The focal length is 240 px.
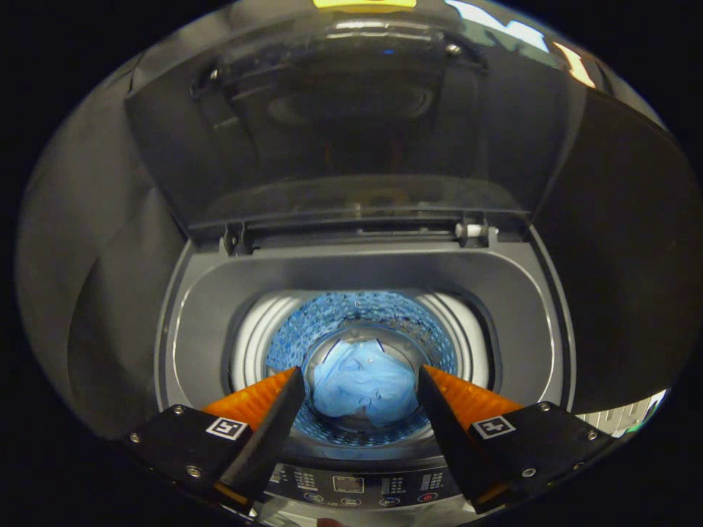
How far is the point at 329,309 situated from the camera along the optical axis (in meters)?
0.228

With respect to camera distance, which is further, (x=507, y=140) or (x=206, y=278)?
(x=206, y=278)

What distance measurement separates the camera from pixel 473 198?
7.15 inches

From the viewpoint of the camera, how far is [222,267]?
207mm

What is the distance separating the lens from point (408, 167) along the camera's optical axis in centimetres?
16.8

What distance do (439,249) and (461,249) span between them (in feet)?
0.066

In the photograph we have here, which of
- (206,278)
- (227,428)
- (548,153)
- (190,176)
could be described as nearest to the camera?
(227,428)

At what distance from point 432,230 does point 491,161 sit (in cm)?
8.8

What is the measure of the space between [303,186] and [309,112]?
0.236 feet

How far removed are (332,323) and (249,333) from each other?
9.3cm

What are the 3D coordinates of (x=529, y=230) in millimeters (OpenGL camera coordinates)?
(183, 42, -197)

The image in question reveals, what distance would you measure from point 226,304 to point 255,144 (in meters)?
0.179

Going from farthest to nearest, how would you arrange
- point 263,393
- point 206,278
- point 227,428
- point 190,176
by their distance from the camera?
1. point 206,278
2. point 190,176
3. point 263,393
4. point 227,428

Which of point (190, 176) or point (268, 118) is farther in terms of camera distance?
point (190, 176)

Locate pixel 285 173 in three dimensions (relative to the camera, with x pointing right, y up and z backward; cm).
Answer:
(-5.4, 8.4, -17.8)

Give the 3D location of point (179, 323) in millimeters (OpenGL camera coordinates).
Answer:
(-163, -62, -176)

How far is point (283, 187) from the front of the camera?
0.618 ft

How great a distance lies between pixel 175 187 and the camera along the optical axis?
0.586ft

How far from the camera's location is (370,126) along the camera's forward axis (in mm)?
144

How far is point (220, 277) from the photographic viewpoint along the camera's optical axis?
21.1 centimetres

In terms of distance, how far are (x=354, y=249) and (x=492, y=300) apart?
15.3 centimetres

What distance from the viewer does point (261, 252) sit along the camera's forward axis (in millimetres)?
203

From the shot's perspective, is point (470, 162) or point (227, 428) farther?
point (470, 162)
